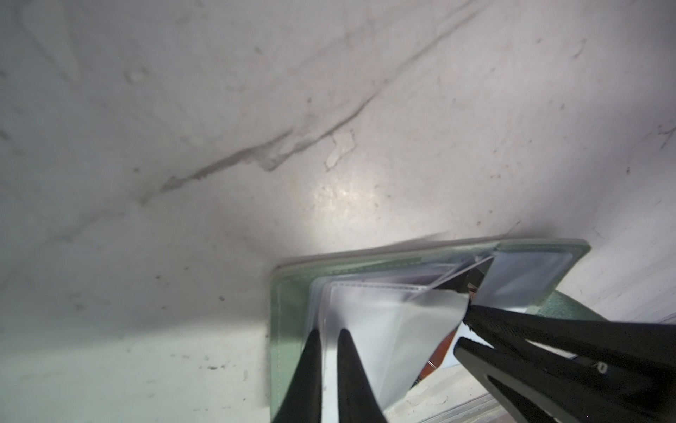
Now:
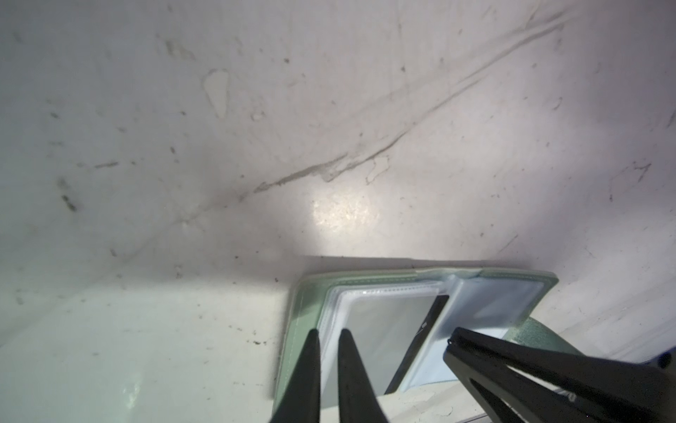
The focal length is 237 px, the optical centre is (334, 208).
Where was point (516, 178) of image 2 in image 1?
[521, 153]
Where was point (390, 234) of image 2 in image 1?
[365, 232]
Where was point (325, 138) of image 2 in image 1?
[255, 108]
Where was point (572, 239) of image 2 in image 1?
[580, 220]
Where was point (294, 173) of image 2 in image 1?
[217, 161]
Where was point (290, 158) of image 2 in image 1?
[206, 140]
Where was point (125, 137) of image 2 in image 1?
out of view
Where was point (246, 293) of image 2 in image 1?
[185, 317]
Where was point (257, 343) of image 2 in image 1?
[213, 368]
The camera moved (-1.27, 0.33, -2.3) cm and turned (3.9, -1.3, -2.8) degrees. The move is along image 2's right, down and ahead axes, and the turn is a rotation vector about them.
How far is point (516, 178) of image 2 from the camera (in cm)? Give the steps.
Same point in image 1: (521, 153)
Lens distortion: small
Corrected for the turn = (521, 153) rotated by (-3.9, 1.3, 2.8) degrees = (530, 178)
Parallax in x = 530 − 516 = 14 px
Pixels from centre = 530 − 334 = 196 px
Depth = (focal length × move right − pixels from centre × move ahead) ÷ parallax = (237 × (-1.27) − 196 × (-2.3)) ÷ 14 = (-300.99 − (-450.8)) ÷ 14 = 149.81 ÷ 14 = 10.7 cm
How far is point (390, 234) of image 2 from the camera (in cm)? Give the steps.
Same point in image 1: (365, 232)
Lens distortion: small
Corrected for the turn = (365, 232) rotated by (-3.9, 1.3, 2.8) degrees = (369, 250)
Parallax in x = 369 − 390 = -21 px
Pixels from centre = 369 − 334 = 35 px
Depth = (focal length × move right − pixels from centre × move ahead) ÷ parallax = (237 × (-1.27) − 35 × (-2.3)) ÷ (-21) = (-300.99 − (-80.5)) ÷ (-21) = -220.49 ÷ (-21) = 10.5 cm
